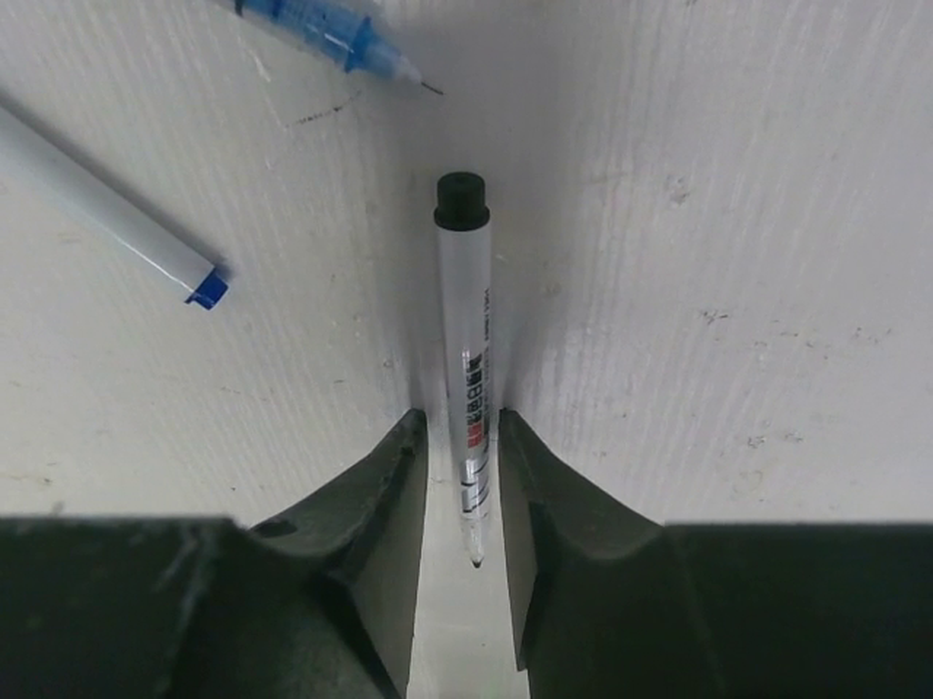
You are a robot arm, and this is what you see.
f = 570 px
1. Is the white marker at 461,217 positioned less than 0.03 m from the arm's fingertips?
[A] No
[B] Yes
A
